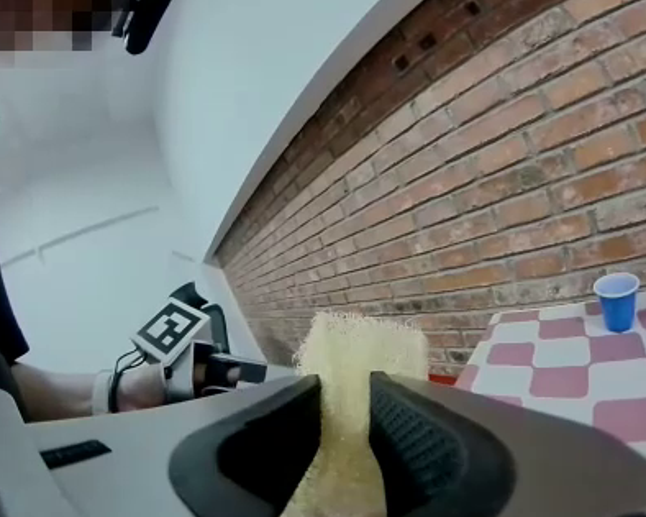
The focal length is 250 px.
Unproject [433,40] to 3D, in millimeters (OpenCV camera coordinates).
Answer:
(236, -483, 409)

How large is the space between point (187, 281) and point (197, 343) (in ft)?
8.23

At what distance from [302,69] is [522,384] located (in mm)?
808

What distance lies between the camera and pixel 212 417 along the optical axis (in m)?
0.06

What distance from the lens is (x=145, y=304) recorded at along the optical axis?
2129mm

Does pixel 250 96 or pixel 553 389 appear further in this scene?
pixel 250 96

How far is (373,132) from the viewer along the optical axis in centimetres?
62.5

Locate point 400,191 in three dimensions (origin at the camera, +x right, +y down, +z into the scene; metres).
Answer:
(0.206, -0.179, 0.626)

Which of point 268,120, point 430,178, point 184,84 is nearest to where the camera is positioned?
point 430,178

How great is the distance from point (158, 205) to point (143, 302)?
1.03m

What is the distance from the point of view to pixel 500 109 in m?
0.37

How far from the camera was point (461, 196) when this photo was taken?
19.83 inches

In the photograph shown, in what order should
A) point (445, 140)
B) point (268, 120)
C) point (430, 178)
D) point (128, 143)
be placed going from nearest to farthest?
point (445, 140)
point (430, 178)
point (268, 120)
point (128, 143)

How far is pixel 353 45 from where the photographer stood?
1.478 ft

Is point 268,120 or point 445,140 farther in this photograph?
point 268,120

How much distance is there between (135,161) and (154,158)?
0.23 meters

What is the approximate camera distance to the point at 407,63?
47.6 cm

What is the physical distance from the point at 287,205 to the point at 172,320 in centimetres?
89.2

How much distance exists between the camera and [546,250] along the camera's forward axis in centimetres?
39.2

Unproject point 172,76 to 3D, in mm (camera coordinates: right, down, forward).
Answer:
(-1144, -1345, 1468)

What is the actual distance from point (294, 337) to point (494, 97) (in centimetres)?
156.7

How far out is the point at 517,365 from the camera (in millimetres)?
331
